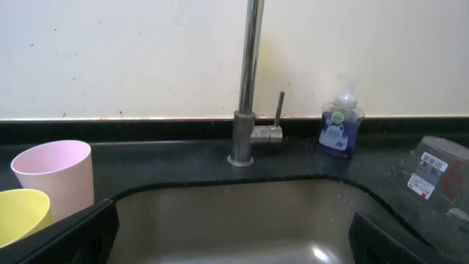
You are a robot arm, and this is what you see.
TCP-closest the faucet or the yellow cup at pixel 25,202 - the yellow cup
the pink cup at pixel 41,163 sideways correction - left by 24 centimetres
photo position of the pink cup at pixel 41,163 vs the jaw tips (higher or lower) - higher
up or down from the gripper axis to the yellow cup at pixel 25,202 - down
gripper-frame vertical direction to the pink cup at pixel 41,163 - down
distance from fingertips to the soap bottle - 44 centimetres
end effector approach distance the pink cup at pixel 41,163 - 16 centimetres
